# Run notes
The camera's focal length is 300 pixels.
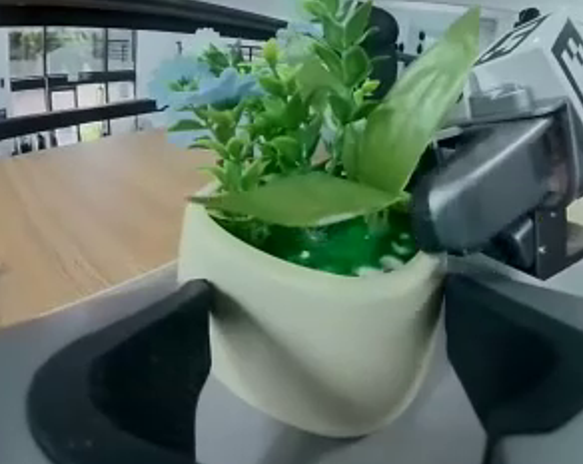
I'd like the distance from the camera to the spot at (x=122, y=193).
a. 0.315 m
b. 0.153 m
a

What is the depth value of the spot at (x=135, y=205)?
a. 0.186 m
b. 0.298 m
b

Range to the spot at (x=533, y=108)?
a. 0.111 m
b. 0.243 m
a

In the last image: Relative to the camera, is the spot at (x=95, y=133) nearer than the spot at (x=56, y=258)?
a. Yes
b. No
b

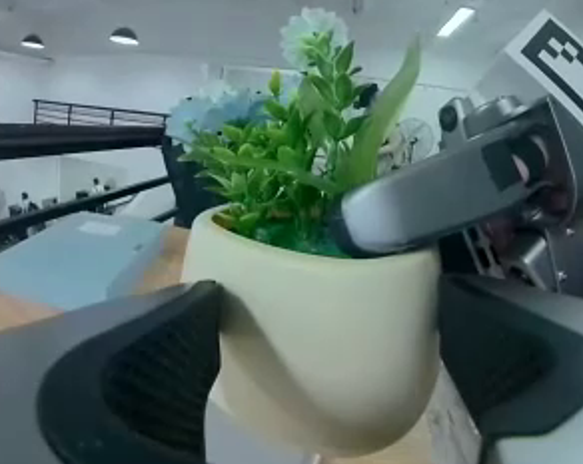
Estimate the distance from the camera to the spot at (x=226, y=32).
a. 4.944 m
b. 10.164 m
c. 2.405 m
a

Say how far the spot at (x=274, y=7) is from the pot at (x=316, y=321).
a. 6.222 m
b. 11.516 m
a

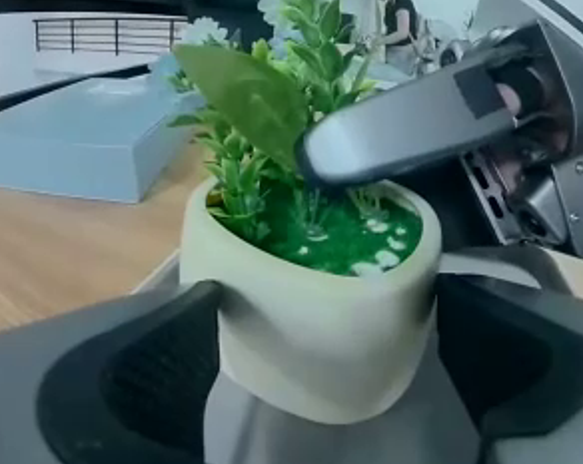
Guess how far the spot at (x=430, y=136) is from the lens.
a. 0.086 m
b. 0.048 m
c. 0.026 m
a

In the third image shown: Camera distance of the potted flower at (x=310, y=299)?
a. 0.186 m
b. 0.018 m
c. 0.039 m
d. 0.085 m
d

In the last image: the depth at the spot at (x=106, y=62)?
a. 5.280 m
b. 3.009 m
a

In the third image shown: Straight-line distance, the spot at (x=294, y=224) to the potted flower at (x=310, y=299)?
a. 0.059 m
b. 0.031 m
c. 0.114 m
b

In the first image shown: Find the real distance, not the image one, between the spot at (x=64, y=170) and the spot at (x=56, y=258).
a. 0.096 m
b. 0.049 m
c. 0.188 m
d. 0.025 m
c

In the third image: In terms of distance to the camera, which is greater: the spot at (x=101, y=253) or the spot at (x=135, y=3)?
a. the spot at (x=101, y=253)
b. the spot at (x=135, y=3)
b

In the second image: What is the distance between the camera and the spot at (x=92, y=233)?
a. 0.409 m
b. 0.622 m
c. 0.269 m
b

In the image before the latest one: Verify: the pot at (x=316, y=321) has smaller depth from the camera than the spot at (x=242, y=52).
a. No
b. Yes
b

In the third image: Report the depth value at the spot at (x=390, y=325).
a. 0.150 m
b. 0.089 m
b

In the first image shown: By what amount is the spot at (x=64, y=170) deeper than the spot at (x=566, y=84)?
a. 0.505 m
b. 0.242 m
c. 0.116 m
b

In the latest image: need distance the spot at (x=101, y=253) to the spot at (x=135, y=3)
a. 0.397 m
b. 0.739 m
b

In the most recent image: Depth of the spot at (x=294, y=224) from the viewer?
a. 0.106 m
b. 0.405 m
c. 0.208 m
a

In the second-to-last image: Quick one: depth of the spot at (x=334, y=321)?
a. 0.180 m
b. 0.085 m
b

